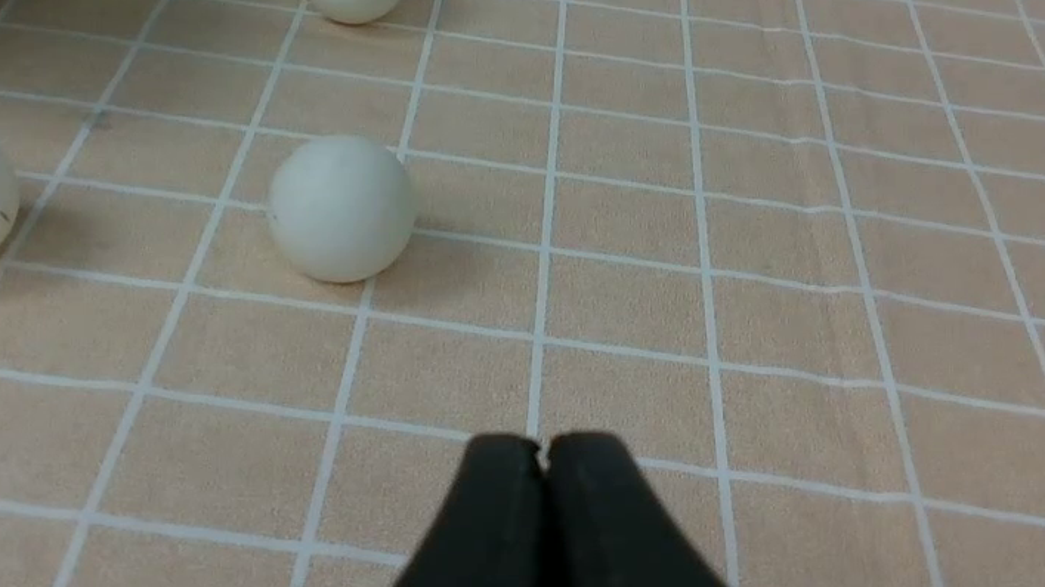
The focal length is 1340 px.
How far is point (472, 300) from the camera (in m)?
0.37
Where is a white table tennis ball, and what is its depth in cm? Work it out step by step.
Pixel: (343, 203)
Edges: (268, 209), (416, 209)
Span in the image = 416 - 268 = 148 px
Real span ~ 3.9 cm
Distance = focal length * real span / span in the image = 1340 * 3.9 / 148 = 35.3 cm
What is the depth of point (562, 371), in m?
0.35
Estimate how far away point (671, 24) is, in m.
0.52
